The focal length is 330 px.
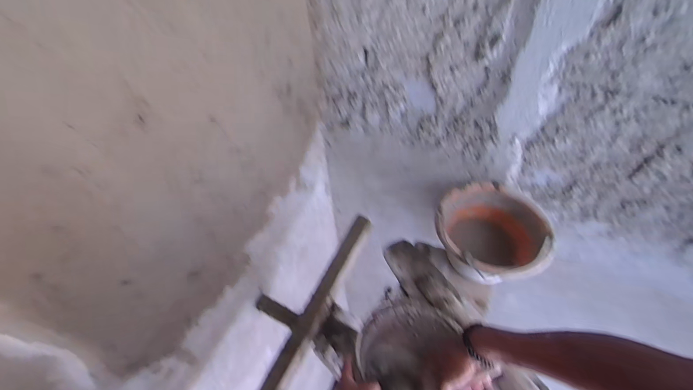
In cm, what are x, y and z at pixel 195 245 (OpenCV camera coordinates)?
(-27.7, 9.3, 60.8)

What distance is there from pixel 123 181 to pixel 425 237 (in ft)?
2.705

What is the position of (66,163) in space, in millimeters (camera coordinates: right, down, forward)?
(-312, -35, 369)

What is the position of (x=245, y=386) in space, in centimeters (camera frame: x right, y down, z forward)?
(-31.2, 59.5, 103.0)

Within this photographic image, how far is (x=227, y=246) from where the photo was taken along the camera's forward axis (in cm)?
70.8

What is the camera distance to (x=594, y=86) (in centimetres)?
61.7

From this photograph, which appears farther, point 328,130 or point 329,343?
point 328,130

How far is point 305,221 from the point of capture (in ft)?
3.568

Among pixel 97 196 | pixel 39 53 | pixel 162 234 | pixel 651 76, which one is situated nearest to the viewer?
pixel 39 53

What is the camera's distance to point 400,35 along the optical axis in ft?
2.273

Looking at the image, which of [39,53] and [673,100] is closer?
[39,53]

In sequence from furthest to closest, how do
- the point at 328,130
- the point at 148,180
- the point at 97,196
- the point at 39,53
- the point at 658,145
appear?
1. the point at 328,130
2. the point at 658,145
3. the point at 148,180
4. the point at 97,196
5. the point at 39,53

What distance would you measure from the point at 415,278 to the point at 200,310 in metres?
0.512

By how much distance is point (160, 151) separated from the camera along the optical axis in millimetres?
470

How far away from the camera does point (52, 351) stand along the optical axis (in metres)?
0.421

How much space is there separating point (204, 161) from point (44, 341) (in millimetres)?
308

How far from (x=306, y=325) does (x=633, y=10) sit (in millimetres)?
889

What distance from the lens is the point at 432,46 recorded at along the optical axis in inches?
26.85

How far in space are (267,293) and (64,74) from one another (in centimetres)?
74.4

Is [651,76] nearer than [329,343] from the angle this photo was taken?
Yes

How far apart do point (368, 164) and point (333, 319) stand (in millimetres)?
452

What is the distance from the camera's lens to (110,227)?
1.445 ft

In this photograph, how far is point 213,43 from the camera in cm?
51.4
